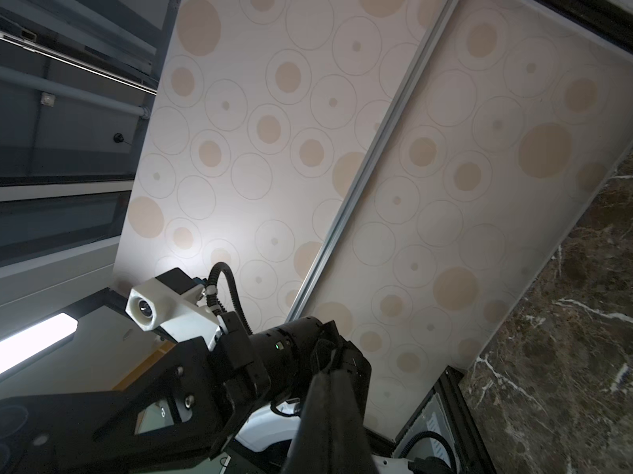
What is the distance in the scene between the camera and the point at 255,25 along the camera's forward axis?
585mm

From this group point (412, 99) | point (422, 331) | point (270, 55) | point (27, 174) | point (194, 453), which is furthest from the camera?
point (27, 174)

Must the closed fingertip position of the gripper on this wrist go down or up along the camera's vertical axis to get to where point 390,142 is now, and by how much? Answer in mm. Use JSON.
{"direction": "up", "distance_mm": 247}

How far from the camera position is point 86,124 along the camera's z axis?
8.344 feet

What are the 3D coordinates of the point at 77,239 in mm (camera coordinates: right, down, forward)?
(-1963, 19, 2320)

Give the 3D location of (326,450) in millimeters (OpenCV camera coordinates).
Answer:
(3, 47, 63)

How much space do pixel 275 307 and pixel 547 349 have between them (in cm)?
58.3

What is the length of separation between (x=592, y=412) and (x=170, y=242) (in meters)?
0.884

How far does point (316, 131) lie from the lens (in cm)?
60.9

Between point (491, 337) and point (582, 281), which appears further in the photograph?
point (491, 337)

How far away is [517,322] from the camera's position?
0.522 m

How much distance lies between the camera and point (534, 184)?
0.547 m

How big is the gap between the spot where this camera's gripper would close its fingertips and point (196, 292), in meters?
0.206

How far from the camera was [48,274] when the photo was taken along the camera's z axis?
1.899 m

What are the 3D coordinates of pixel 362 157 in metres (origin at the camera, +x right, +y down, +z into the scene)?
(0.108, -0.171, 0.601)

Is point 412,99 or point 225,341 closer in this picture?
point 225,341

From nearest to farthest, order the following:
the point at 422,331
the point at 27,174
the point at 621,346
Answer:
the point at 621,346
the point at 422,331
the point at 27,174

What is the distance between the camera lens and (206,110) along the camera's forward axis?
64.3cm

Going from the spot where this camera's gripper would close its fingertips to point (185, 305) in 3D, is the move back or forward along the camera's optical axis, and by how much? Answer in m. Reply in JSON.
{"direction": "forward", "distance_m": 0.146}

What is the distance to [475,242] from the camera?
59.5 centimetres

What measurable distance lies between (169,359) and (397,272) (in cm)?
54.2

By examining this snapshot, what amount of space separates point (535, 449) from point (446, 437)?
0.220 meters

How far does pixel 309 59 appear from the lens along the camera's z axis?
0.580 m

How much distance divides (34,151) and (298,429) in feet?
10.601

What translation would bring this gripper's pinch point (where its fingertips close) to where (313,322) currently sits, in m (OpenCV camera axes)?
(-0.006, 0.039, 0.200)

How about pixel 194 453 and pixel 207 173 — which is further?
pixel 207 173

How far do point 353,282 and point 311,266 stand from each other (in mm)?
114
